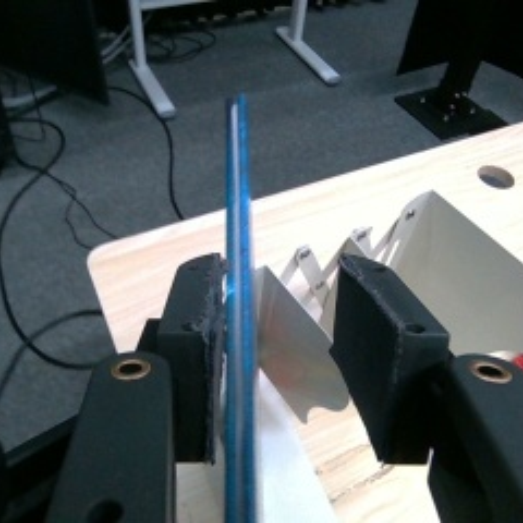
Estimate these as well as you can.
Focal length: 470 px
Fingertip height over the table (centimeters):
32.1
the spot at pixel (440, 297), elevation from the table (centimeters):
8.8
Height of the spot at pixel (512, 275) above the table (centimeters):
15.8
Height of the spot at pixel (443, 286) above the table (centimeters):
10.1
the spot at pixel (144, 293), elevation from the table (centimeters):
0.0
